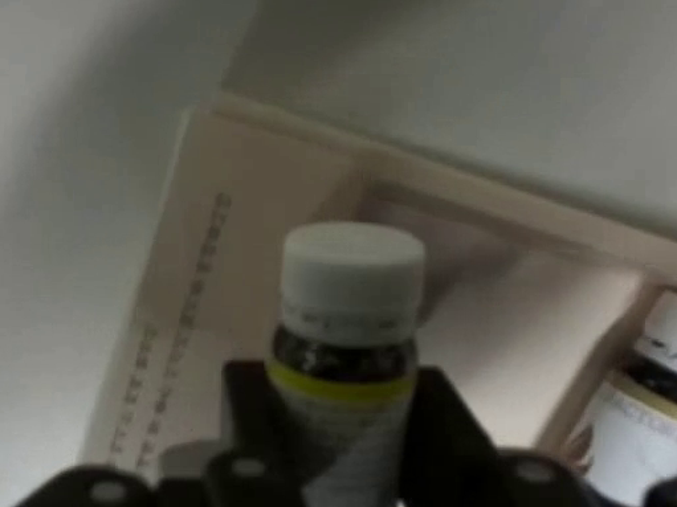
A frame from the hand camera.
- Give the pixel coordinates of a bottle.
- (355, 425)
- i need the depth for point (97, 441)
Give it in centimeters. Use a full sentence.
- Point (97, 441) is at a depth of 21.1 cm.
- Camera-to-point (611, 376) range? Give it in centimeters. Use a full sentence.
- Measured from the camera, point (611, 376) is 21.6 cm away.
